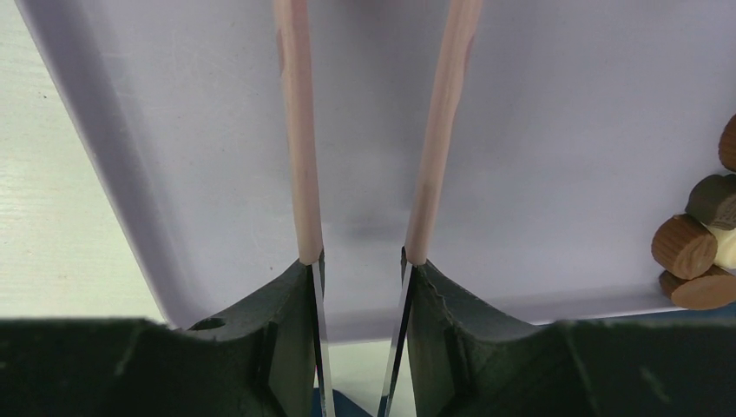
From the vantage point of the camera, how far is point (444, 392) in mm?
67

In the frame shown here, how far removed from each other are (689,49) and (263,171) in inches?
6.38

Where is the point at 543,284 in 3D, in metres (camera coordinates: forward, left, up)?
(0.201, -0.096, -0.040)

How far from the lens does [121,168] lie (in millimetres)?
135

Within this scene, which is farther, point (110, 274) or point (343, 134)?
point (110, 274)

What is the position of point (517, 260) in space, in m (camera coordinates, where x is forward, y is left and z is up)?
(0.187, -0.076, -0.025)

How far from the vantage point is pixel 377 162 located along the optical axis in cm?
14.7

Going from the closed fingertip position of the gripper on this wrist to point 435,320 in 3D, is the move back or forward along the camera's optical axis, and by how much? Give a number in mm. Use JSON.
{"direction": "back", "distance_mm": 72}

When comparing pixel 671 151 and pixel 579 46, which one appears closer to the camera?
pixel 579 46

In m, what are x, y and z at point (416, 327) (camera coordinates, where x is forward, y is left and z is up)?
(0.102, -0.014, -0.032)

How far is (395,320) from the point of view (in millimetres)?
200

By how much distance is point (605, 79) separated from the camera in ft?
0.450

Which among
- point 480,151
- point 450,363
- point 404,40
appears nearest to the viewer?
point 450,363

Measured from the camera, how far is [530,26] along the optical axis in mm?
123

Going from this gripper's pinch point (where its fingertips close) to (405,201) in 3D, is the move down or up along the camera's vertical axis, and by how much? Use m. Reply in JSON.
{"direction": "up", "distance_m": 0.020}

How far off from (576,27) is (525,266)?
112 millimetres

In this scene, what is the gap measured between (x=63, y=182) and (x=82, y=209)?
12 mm

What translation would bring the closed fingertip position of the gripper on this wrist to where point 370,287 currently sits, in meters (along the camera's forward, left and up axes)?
(0.037, -0.004, -0.022)

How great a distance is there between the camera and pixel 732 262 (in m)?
0.188

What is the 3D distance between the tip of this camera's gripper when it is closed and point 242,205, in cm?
5.2

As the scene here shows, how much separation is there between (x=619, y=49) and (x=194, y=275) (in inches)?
7.56

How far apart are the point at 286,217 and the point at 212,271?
46 millimetres

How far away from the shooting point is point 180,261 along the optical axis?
0.538 feet

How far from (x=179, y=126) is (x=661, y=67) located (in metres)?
0.176

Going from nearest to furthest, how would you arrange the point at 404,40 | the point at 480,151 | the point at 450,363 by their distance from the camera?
the point at 450,363, the point at 404,40, the point at 480,151

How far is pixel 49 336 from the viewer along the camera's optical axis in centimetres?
3.3

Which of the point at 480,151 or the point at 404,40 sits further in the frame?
the point at 480,151
